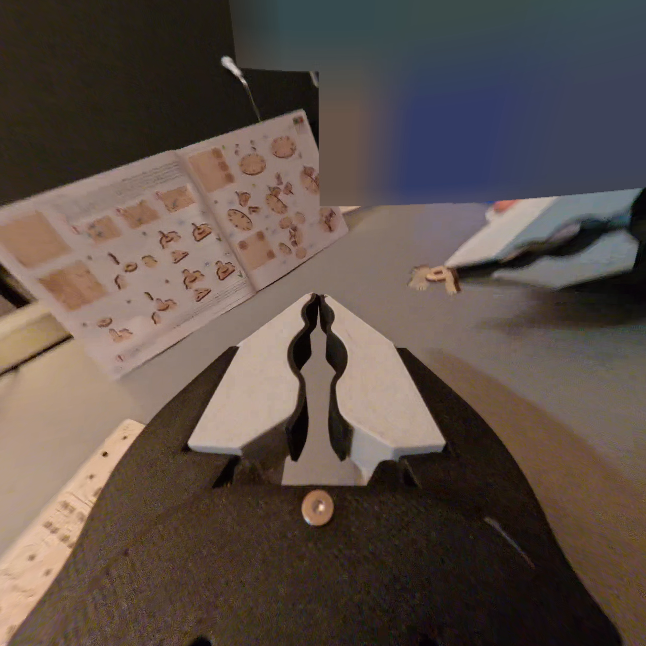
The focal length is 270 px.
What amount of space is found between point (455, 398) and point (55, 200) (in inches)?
13.48

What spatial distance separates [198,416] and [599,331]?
0.296 meters

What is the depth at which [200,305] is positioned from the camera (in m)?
0.314

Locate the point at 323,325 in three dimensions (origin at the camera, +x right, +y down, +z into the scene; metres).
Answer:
(0.000, 0.001, 0.132)

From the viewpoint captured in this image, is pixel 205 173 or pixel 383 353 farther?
pixel 205 173

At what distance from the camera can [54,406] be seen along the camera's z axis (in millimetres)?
268

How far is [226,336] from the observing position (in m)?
0.297

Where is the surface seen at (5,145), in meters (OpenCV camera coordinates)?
(-0.270, -0.151, 0.230)

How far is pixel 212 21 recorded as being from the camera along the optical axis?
0.997 ft

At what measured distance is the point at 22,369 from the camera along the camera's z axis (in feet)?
1.047

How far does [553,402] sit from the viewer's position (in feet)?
0.609

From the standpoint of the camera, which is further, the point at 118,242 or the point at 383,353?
the point at 118,242

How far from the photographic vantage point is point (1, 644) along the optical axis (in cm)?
14.5

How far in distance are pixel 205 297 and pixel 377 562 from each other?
317mm

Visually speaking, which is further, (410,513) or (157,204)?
(157,204)

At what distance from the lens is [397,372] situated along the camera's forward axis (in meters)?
0.086

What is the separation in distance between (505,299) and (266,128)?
1.093 ft

